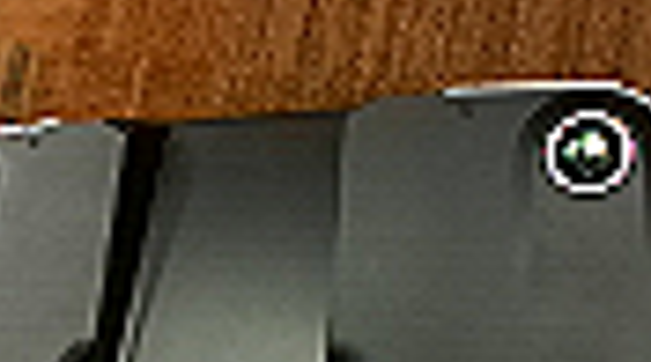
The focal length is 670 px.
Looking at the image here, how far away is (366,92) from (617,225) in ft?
1.46

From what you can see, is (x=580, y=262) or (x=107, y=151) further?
(x=107, y=151)

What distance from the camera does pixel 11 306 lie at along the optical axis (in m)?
0.56

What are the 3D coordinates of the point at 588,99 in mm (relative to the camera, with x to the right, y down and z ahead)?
(171, -54, 422)

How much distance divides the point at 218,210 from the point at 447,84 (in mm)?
330

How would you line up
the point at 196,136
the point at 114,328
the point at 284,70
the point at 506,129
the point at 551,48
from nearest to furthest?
the point at 506,129, the point at 114,328, the point at 196,136, the point at 551,48, the point at 284,70

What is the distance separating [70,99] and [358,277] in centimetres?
68.4

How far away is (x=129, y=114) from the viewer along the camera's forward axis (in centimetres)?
95.1

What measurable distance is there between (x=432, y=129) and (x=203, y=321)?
0.750 ft

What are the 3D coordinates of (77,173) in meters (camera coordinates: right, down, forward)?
(-0.195, -0.004, 0.574)

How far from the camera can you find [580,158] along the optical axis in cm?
41.3

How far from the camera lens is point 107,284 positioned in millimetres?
537

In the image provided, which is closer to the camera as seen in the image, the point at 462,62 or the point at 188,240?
the point at 188,240

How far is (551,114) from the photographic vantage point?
0.43m

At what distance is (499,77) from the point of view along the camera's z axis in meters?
0.74

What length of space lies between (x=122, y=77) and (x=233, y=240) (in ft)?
1.66

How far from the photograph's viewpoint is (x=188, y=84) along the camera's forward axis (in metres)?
0.92

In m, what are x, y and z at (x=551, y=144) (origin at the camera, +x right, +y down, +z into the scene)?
(0.147, -0.025, 0.425)

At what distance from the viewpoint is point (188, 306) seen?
534mm

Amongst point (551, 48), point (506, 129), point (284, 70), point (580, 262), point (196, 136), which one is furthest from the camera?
point (284, 70)

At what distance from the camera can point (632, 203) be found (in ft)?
1.30

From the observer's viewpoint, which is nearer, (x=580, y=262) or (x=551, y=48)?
(x=580, y=262)

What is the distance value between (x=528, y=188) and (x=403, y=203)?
0.09m
